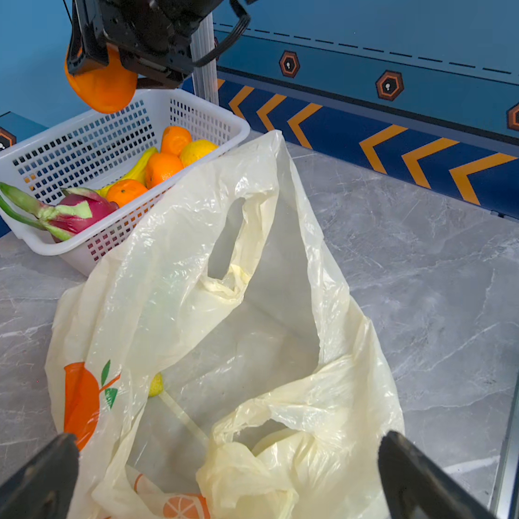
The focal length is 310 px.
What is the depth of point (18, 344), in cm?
40.1
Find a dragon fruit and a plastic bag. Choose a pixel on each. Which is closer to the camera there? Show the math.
Dragon fruit: pixel (79, 211), depth ≈ 37.8 cm
Plastic bag: pixel (171, 269), depth ≈ 23.7 cm
Compare the depths: 23.7 < 37.8
Closer to the camera: plastic bag
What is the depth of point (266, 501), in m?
0.201
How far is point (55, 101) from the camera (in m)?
0.529
